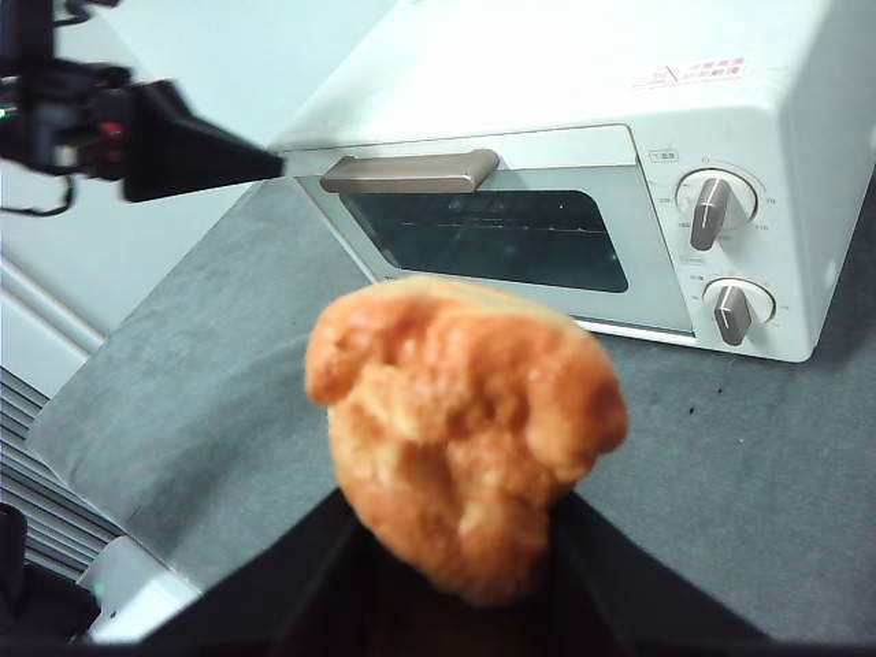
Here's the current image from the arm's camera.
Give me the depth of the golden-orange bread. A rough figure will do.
3 inches
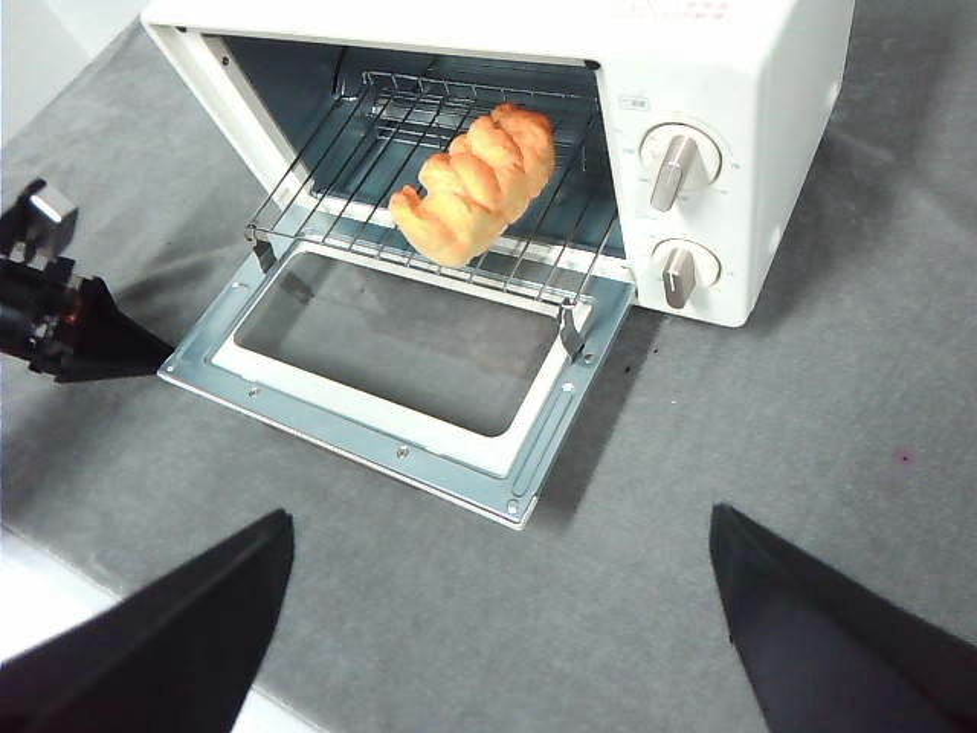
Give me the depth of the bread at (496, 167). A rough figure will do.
15 inches
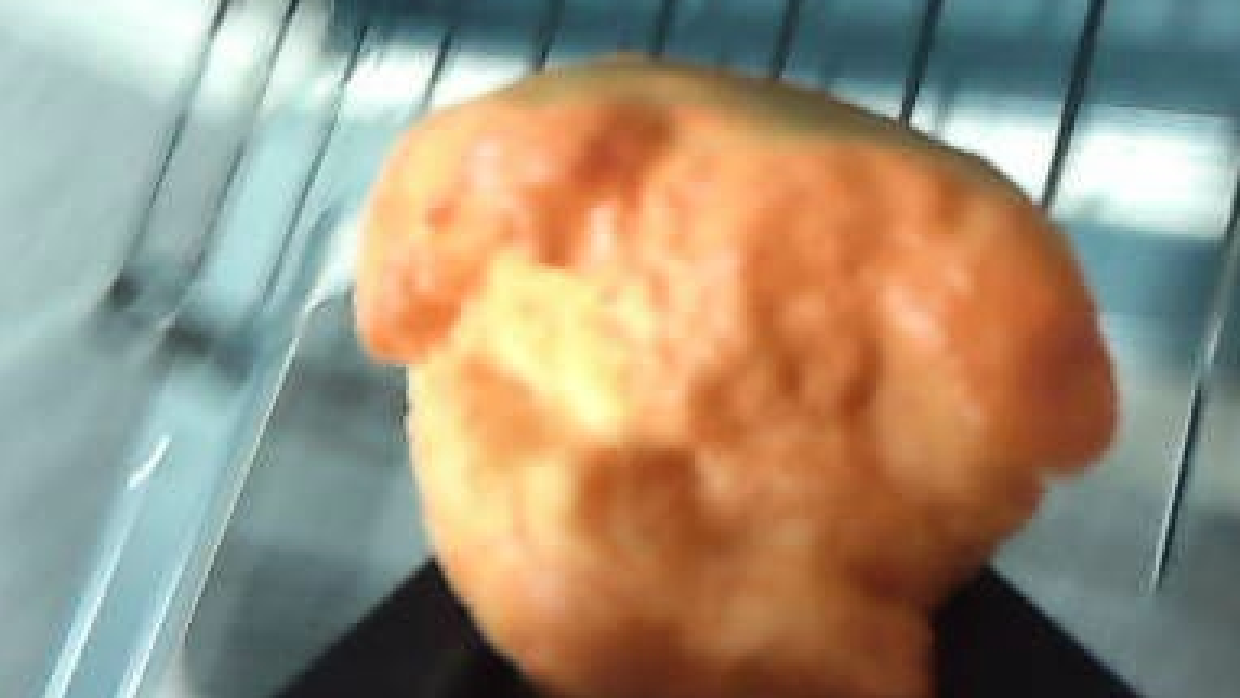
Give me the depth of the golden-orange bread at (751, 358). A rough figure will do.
3 inches
